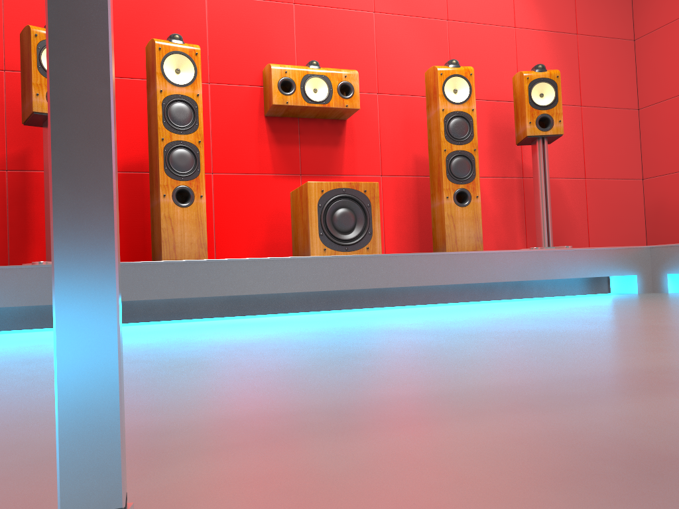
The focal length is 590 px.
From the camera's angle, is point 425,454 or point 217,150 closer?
point 425,454

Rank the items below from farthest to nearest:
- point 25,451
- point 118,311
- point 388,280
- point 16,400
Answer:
point 388,280 > point 16,400 > point 25,451 > point 118,311

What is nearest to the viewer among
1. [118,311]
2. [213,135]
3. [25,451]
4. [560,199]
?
[118,311]

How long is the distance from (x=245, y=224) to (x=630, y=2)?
3.22m

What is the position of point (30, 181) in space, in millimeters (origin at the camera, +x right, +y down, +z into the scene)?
(-1543, -365, 2933)

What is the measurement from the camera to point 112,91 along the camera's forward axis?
0.25 meters

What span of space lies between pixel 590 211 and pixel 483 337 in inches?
116

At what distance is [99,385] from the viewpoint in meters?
0.24

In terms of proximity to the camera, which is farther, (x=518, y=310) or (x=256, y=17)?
(x=256, y=17)

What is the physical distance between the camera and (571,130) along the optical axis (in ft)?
13.1

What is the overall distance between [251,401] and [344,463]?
0.31 m

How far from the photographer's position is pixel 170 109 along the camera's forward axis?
262 cm

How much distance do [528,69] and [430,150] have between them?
117cm

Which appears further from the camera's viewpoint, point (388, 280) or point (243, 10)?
point (243, 10)

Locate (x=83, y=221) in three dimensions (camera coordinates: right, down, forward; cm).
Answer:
(-10, -1, 24)

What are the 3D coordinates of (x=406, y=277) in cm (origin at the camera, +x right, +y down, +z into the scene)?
(30, 10, 269)

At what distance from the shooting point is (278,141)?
334 centimetres

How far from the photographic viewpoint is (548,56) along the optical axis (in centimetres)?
396

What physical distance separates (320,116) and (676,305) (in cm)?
206

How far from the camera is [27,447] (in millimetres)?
619

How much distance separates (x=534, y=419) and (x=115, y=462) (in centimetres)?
51

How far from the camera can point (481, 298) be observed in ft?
9.96

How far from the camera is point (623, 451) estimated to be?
0.52 meters
